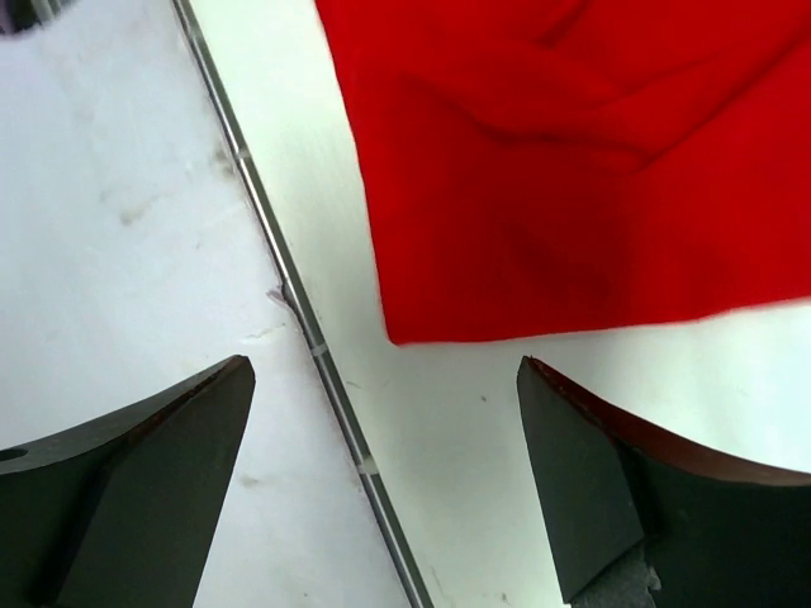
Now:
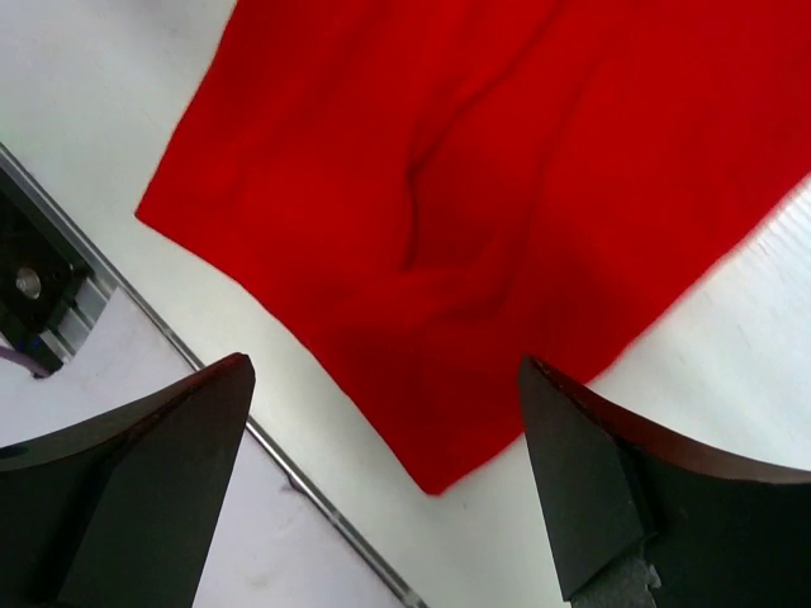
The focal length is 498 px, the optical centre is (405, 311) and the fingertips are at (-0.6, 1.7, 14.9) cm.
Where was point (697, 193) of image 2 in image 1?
out of view
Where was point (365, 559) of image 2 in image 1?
[334, 406]
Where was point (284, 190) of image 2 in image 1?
out of view
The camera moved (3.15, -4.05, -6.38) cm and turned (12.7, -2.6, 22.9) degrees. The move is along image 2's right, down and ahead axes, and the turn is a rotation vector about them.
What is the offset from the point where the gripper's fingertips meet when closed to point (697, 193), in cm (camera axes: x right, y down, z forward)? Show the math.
Same point in image 1: out of view, so can't triangulate
Depth ≈ 18.3 cm
Right of the camera ≈ 10.9 cm
Down from the camera ≈ -4.4 cm
From the fingertips = (right, down, depth) − fingertips = (10.9, -4.4, 18.3) − (-0.6, 1.7, 14.9) = (11.5, -6.1, 3.4) cm
Between the fingers? no
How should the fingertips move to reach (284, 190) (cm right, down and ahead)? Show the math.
Same point in image 1: out of view, so can't triangulate
Depth ≈ 23.8 cm
Right of the camera = (x − centre x) × depth ÷ focal length = (284 − 405) × 23.8 ÷ 498 = -5.8 cm
Down from the camera = (y − centre y) × depth ÷ focal length = (190 − 311) × 23.8 ÷ 498 = -5.8 cm
From the fingertips = (right, down, depth) − fingertips = (-5.8, -5.8, 23.8) − (-0.6, 1.7, 14.9) = (-5.2, -7.5, 8.9) cm
Between the fingers? no
